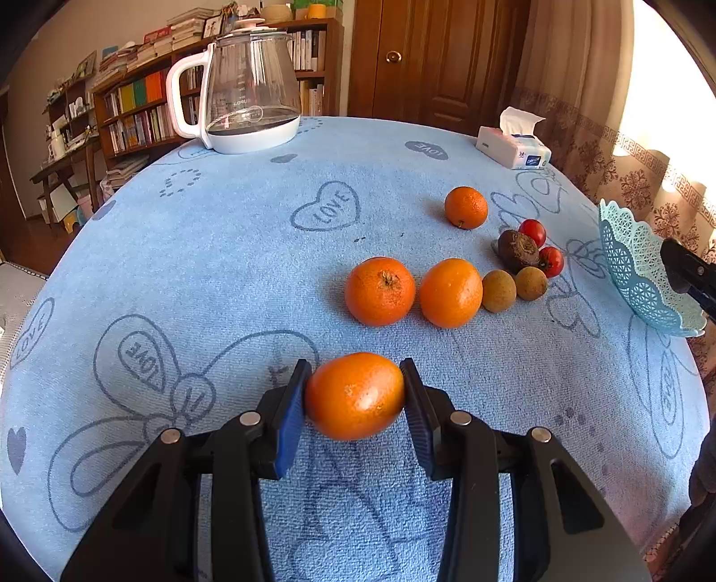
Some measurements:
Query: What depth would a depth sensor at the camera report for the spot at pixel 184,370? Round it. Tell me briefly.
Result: About 5 inches.
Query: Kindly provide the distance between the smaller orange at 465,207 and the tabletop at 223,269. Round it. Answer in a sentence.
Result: It's about 8 inches.
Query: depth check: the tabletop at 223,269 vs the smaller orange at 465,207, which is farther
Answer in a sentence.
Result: The smaller orange is further away.
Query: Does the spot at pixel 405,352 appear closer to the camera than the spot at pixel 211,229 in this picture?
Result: yes
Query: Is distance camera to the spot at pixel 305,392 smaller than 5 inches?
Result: yes
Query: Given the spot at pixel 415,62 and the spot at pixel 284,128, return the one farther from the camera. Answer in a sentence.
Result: The spot at pixel 415,62 is the farther one.
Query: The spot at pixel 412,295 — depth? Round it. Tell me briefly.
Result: About 6 inches.
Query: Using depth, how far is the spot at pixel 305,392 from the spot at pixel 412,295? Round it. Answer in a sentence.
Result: The distance is about 3 inches.
